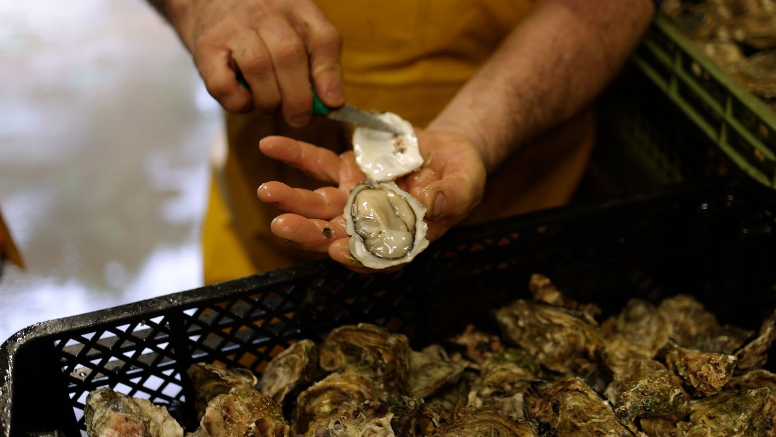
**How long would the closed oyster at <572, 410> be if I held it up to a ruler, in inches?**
3.3

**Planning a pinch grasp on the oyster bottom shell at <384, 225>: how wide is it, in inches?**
2.5

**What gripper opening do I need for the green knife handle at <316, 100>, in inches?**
1.0

